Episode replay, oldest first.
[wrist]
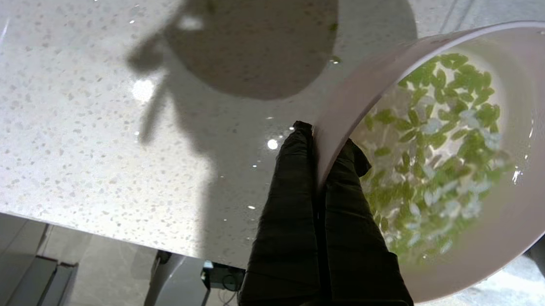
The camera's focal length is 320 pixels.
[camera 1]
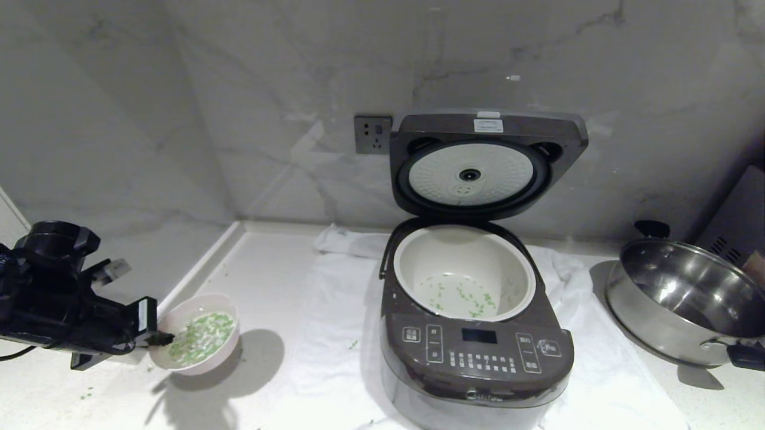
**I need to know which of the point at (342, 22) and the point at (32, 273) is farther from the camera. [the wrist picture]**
The point at (32, 273)

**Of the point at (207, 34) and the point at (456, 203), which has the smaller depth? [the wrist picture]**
The point at (456, 203)

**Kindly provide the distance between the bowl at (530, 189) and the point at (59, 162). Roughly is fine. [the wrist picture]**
28 cm

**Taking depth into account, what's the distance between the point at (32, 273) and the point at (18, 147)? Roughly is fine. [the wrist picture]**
119 cm

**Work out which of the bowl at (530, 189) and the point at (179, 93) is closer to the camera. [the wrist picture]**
The bowl at (530, 189)

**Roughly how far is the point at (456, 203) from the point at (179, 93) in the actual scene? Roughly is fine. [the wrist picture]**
19 cm

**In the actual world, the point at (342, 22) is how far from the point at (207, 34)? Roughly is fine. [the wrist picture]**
11 cm

